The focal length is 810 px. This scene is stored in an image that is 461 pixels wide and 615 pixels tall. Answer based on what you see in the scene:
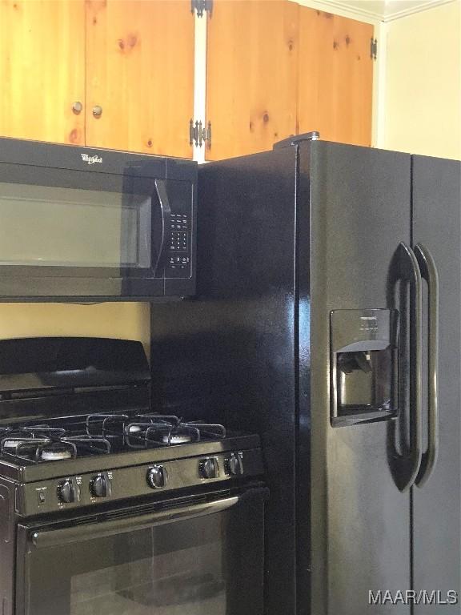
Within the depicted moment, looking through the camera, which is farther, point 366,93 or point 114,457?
point 366,93

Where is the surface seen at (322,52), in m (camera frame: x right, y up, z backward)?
(0.28, 0.79, -2.50)

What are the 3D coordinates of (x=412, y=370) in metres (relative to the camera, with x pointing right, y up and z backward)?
(0.45, -0.15, -1.98)

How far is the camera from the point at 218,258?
2084 mm

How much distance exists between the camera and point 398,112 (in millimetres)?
2670

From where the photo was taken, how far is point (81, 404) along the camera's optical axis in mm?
2199

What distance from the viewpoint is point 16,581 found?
1.55 metres

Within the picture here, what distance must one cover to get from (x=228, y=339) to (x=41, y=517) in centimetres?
68

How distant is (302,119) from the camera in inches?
96.7

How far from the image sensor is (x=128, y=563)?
1.70m

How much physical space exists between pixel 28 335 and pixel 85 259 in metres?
0.36

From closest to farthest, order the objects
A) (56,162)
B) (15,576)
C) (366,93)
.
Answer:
1. (15,576)
2. (56,162)
3. (366,93)

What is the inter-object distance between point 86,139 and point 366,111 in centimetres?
104

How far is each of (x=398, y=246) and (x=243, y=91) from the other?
692 mm

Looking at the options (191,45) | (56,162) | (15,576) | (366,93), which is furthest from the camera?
(366,93)

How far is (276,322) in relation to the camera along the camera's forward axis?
1910 millimetres

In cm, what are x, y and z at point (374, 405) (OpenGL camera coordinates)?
(35, -24, -199)

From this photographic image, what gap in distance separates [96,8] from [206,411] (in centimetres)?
106

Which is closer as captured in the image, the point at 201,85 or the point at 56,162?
the point at 56,162

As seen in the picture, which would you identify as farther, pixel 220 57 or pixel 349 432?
pixel 220 57

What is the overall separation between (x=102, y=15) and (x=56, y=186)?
480 millimetres

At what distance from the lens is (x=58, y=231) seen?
6.24 ft

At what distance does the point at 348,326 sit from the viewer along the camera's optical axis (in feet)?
6.15
